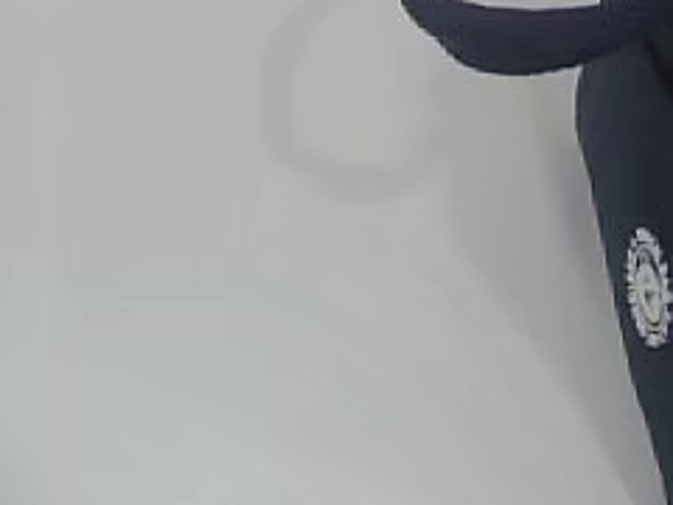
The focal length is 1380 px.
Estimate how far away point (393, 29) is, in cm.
56.7
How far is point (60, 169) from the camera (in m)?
0.532
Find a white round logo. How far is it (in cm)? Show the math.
Pixel: (649, 276)
Opposite edges: (649, 231), (649, 346)
Span in pixels = 346 - 231 = 115 px
Physical span ≈ 3.4 cm
Distance = focal length · physical span / span in pixels = 1380 · 3.4 / 115 = 40.8 cm
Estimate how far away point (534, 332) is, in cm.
47.2
